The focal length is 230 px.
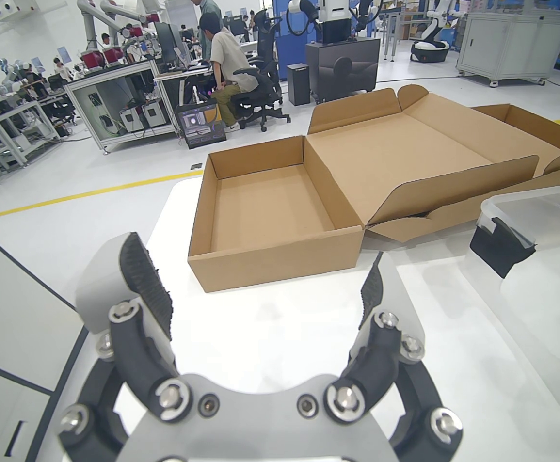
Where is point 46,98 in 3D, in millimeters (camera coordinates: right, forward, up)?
(-3871, 3354, 2242)

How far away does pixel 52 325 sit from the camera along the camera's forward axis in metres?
0.786

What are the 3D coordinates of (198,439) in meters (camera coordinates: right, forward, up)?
(-0.020, 0.050, -0.051)

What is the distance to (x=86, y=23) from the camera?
241.2 centimetres

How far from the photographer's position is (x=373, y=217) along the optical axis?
268 millimetres

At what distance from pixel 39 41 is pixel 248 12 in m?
4.450

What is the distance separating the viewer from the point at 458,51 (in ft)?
15.673

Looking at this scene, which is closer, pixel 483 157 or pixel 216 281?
pixel 216 281

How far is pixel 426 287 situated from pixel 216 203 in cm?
37.2

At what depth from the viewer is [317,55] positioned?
2873mm

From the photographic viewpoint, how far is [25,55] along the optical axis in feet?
13.499

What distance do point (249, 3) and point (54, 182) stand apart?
4.571m

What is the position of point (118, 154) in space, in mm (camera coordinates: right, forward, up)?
(-2079, 2809, 998)

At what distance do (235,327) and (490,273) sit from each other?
31.6 cm

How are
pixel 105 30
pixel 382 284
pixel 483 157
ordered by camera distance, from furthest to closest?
1. pixel 105 30
2. pixel 483 157
3. pixel 382 284

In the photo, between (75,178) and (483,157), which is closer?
(483,157)

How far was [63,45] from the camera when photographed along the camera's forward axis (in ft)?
13.872

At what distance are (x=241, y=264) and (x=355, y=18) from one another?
4.058 m

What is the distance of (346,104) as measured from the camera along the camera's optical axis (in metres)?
0.485

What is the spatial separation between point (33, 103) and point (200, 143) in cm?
313.2

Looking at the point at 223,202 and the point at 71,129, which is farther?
the point at 71,129

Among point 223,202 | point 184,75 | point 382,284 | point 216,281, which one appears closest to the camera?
point 382,284

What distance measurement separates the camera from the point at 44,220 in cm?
186.6
